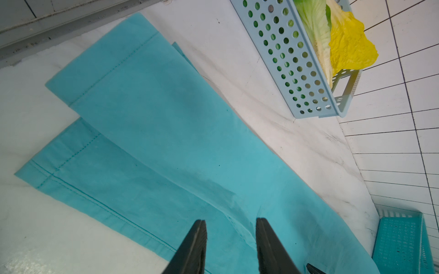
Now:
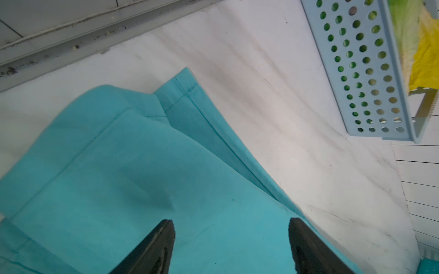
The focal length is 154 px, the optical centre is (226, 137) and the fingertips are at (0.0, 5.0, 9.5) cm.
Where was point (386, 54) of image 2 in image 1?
[303, 44]
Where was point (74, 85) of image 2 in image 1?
out of view
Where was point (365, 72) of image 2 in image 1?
[293, 61]
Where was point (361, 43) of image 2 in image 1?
[283, 36]
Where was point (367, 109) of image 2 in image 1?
[302, 93]
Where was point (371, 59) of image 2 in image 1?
[294, 49]
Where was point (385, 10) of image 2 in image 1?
[292, 7]
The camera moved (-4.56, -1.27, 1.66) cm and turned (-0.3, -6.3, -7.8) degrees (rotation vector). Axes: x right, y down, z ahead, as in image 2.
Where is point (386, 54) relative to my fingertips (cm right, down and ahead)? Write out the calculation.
Match in image 1: (303, 44)
Lens distortion: small
Without the rotation = (303, 44) rotated by (0.3, 6.3, 7.8) degrees = (339, 50)
Shift in x = 339 - 386 = -47 px
Pixels from centre = 339 - 226 = 113 px
Depth = (focal length · move right - pixels from centre · move ahead) / shift = (154 · (-4.56) - 113 · 1.66) / (-47) = (-702.24 - 187.58) / (-47) = -889.82 / (-47) = 18.9 cm
Right of the camera ≈ 19.6 cm
Down from the camera ≈ -9.6 cm
Offset = (right, down, depth) - fingertips = (19.6, -9.6, 18.9) - (0.0, 5.0, 9.5) = (19.6, -14.6, 9.4) cm
Between the fingers? no
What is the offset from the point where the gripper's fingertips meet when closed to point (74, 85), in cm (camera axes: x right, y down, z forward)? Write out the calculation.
Match in image 1: out of view, so can't triangulate
Estimated depth ≈ 11.1 cm
Right of the camera ≈ -10.9 cm
Down from the camera ≈ -3.5 cm
Offset = (right, down, depth) - fingertips = (-10.9, -3.5, 11.1) - (0.0, 5.0, 9.5) = (-10.9, -8.5, 1.6) cm
Between the fingers? no
